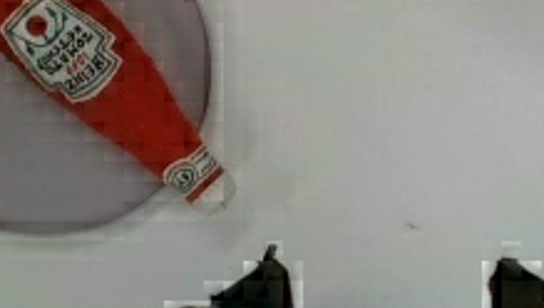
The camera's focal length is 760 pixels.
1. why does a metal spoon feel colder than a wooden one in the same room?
Metal conducts heat away from your hand faster than wood does, so it feels colder at the same temperature.
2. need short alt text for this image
A bottle of Heinz tomato ketchup resting on a round plate, seen from above by a gripper camera.
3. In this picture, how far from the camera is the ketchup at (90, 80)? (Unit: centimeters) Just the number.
49.5
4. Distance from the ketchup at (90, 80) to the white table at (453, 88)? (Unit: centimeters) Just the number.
25.2
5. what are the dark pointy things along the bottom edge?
They look like the tips of the gripper's own fingers.
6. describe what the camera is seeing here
A red Heinz ketchup bottle lies diagonally across a round greyish-lilac plate, with its cap end sticking out past the rim. The plate is on a plain white surface that's mostly empty on the right. Two dark gripper tips show at the bottom edge.
